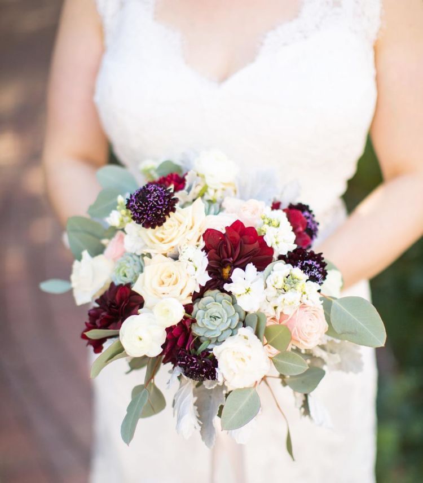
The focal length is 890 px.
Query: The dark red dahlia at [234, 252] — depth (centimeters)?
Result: 97.3
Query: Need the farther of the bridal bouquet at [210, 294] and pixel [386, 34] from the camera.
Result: pixel [386, 34]
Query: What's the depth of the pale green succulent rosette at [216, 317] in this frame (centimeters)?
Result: 96.2
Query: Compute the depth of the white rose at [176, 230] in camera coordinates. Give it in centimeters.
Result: 98.8
